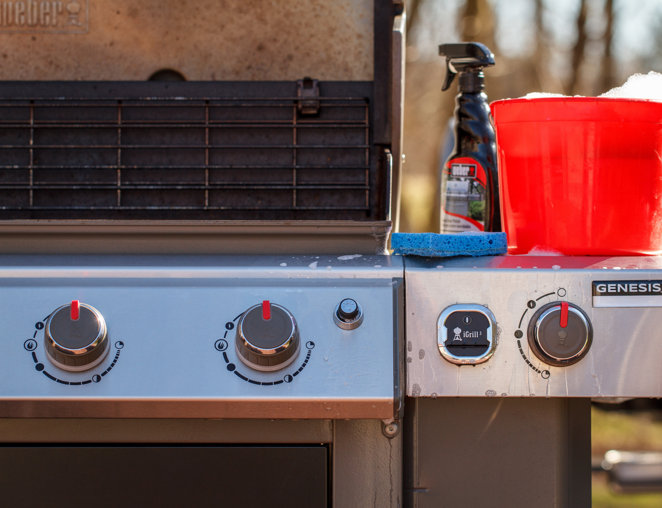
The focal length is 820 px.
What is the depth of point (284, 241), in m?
0.819
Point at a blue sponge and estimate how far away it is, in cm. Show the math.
Pixel: (449, 243)
Edges: (390, 243), (507, 243)
Apparent size = 507 − 390 = 117 px
Actual size ≈ 11.4 cm
Depth = focal length × actual size ÷ apparent size = 820 × 11.4 ÷ 117 = 79.9 cm
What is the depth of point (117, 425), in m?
0.770
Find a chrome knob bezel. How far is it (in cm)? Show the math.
Pixel: (266, 351)
Edges: (234, 345), (300, 341)
Apparent size = √((300 − 234)² + (345 − 341)²) = 66 px
Actual size ≈ 5.7 cm
Depth = focal length × actual size ÷ apparent size = 820 × 5.7 ÷ 66 = 70.8 cm
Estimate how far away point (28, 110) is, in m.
1.125
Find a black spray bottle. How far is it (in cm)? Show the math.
Pixel: (470, 145)
Edges: (468, 42), (472, 230)
Apparent size = √((472 − 468)² + (230 − 42)²) = 188 px
Actual size ≈ 23.4 cm
Depth = focal length × actual size ÷ apparent size = 820 × 23.4 ÷ 188 = 102.1 cm
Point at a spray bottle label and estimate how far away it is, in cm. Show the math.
Pixel: (463, 196)
Edges: (461, 232), (464, 157)
Apparent size = √((464 − 461)² + (232 − 157)²) = 75 px
Actual size ≈ 9.2 cm
Depth = focal length × actual size ÷ apparent size = 820 × 9.2 ÷ 75 = 100.6 cm
